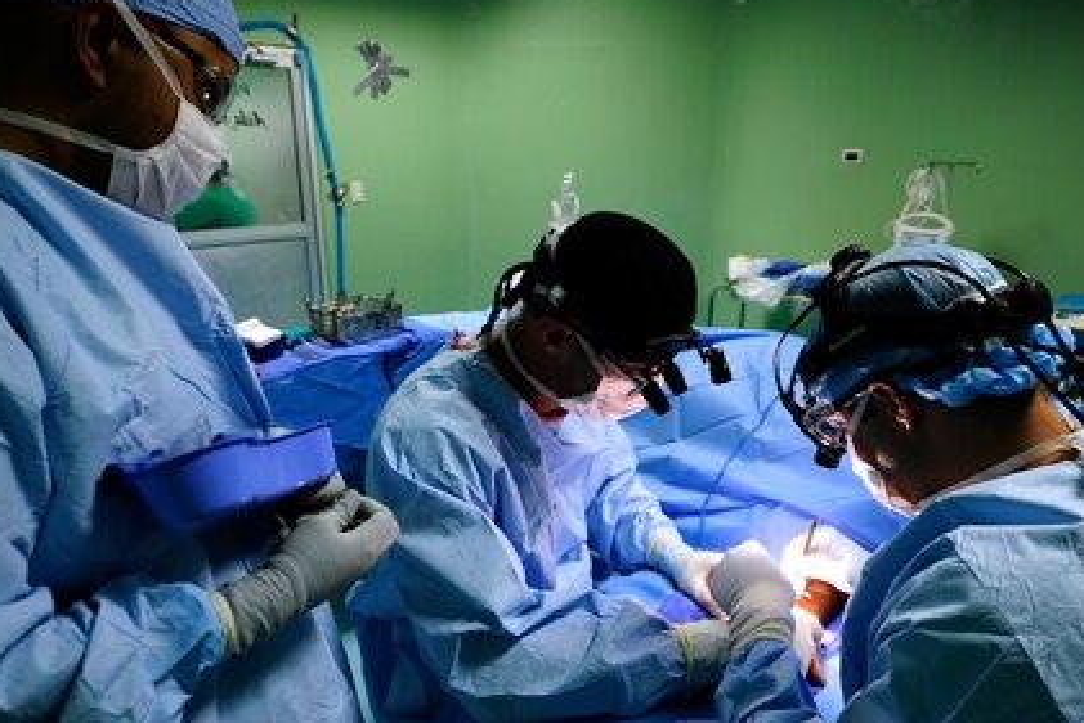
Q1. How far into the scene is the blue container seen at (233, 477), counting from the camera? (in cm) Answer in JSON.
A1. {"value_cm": 65.5}

